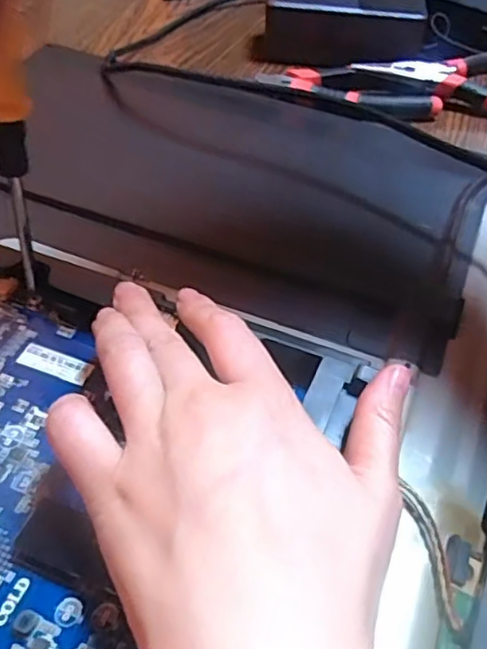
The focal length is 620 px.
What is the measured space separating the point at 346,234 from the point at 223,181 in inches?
3.11

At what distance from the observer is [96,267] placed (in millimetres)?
305

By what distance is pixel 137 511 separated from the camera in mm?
170

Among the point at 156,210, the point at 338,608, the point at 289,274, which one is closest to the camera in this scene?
the point at 338,608

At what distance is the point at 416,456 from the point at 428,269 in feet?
0.34

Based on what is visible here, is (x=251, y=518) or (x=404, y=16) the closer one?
(x=251, y=518)

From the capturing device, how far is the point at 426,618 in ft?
0.69

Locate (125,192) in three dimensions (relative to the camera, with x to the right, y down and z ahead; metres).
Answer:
(-0.063, -0.072, 0.337)

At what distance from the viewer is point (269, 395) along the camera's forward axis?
19.1 cm

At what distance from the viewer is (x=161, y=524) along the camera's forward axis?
0.16 meters

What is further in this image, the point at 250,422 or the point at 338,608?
the point at 250,422

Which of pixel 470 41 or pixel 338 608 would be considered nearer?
pixel 338 608

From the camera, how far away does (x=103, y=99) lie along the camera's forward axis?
402mm

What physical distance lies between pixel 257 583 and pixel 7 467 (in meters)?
0.12

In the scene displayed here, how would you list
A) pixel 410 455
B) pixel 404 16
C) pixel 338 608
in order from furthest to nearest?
1. pixel 404 16
2. pixel 410 455
3. pixel 338 608

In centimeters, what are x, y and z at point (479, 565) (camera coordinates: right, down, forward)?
(8.5, 8.7, 22.2)

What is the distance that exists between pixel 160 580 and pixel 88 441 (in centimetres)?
4.9

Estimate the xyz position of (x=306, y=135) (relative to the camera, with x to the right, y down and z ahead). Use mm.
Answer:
(39, -117, 377)

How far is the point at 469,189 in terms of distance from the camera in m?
0.34

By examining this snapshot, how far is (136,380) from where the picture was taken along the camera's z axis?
0.19 m

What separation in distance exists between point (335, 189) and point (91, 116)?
161 millimetres

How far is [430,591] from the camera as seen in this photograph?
0.21 metres

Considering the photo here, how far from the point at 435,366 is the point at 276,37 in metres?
0.35
